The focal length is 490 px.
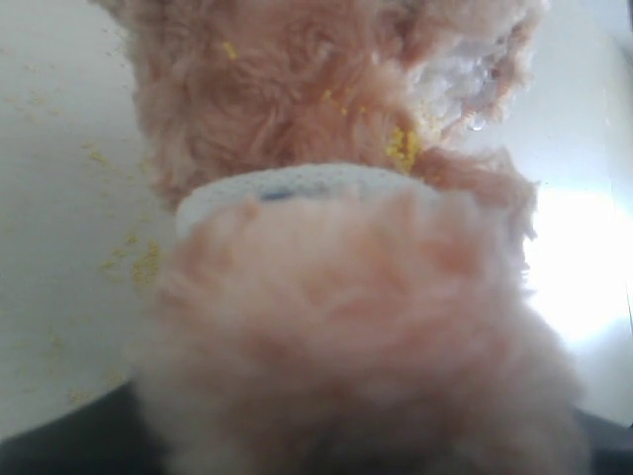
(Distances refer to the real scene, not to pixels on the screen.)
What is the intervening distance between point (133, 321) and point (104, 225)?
0.154ft

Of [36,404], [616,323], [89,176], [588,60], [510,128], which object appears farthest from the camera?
[588,60]

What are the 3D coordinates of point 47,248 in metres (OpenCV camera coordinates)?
(-0.114, 0.014, 0.209)

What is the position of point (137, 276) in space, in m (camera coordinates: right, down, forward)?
(-0.085, 0.029, 0.235)

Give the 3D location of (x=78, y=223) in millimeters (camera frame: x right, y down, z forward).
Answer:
(-106, 4, 219)

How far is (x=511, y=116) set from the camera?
587 millimetres

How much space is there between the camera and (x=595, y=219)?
75.3 centimetres

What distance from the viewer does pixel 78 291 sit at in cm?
21.5

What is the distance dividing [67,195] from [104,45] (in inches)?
3.08

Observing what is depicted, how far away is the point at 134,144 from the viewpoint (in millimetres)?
243

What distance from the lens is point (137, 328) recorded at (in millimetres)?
231

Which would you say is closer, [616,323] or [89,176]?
[89,176]

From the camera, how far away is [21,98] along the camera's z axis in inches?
8.29

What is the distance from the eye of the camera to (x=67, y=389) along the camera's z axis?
0.21 metres

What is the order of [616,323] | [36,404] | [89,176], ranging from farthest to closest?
[616,323] → [89,176] → [36,404]

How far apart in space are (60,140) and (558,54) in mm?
741

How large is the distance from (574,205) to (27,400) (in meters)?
0.70

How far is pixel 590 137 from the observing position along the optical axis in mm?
801

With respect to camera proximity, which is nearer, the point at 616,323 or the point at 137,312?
the point at 137,312

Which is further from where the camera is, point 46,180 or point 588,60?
point 588,60

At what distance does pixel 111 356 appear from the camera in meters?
0.22

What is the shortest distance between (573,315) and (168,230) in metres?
0.57

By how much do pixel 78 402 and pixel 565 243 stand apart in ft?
2.02
